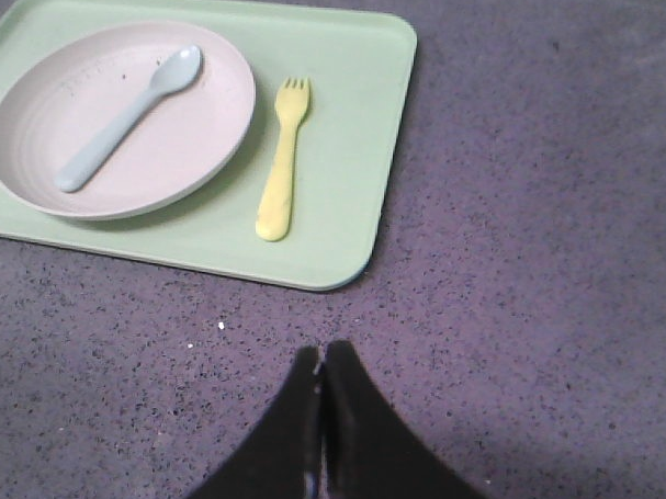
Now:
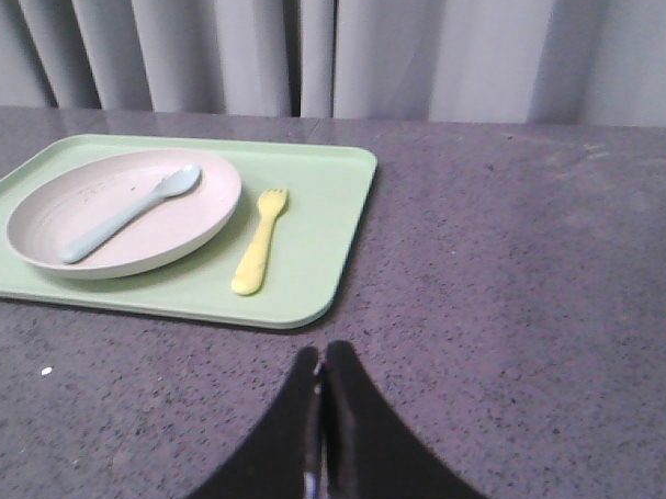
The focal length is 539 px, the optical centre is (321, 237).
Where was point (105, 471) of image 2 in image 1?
[149, 455]
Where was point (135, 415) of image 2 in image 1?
[170, 390]
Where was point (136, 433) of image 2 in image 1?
[174, 413]
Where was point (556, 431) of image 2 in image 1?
[612, 426]
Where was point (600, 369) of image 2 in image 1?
[665, 347]
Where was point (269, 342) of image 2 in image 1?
[303, 303]
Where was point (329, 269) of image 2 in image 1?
[365, 204]
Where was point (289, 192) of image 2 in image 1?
[311, 85]
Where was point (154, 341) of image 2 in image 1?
[178, 297]
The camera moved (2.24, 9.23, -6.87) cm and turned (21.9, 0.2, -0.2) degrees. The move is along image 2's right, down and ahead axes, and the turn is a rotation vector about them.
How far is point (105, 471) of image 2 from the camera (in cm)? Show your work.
Match in image 1: (149, 455)
Lens distortion: small
Without the rotation = (149, 455) rotated by (-21.9, -0.2, 0.2) degrees = (96, 756)
Disparity in y = 756 − 471 = 285 px
Pixels from centre = 756 − 237 = 519 px
Depth = (focal length × move down − pixels from centre × move ahead) / disparity = (539 × 9.23 − 519 × (-6.87)) / 285 = (4974.97 − (-3565.53)) / 285 = 8540.5 / 285 = 30.0 cm
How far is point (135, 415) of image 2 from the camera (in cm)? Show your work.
Match in image 1: (170, 390)
Lens distortion: small
Without the rotation = (170, 390) rotated by (-21.9, -0.2, 0.2) degrees = (134, 654)
Disparity in y = 654 − 415 = 239 px
Pixels from centre = 654 − 237 = 417 px
Depth = (focal length × move down − pixels from centre × move ahead) / disparity = (539 × 9.23 − 417 × (-6.87)) / 239 = (4974.97 − (-2864.79)) / 239 = 7839.76 / 239 = 32.8 cm
